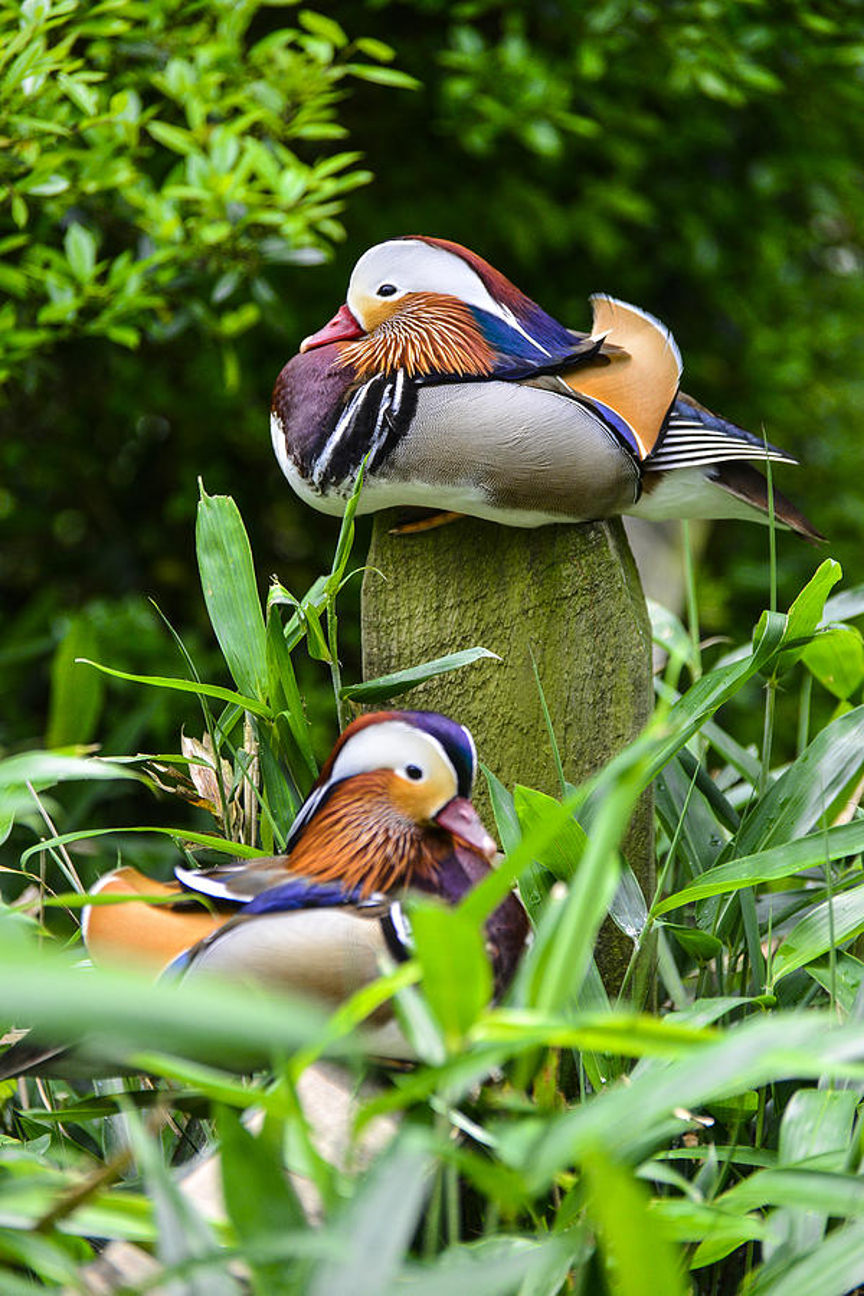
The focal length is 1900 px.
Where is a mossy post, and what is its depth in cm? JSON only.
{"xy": [523, 621], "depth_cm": 119.4}
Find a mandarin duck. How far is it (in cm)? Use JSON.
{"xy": [504, 408], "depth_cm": 111.0}
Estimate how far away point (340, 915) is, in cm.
95.8
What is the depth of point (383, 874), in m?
0.978
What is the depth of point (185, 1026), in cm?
70.9
